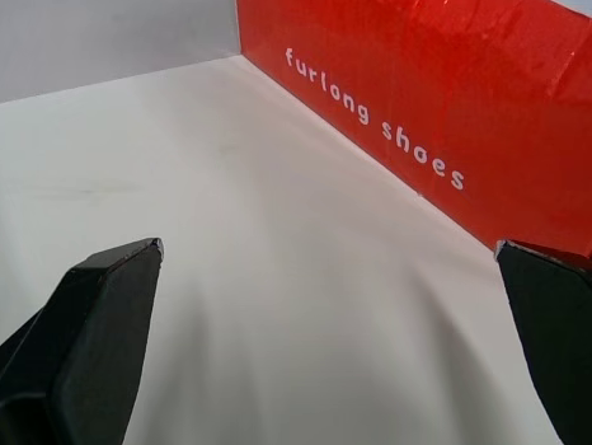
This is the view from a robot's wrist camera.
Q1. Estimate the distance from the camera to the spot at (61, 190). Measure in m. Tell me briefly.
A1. 0.204 m or so.

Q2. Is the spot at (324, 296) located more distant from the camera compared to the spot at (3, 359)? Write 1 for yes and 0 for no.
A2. 1

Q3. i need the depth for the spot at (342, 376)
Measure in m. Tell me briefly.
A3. About 0.150 m from the camera.

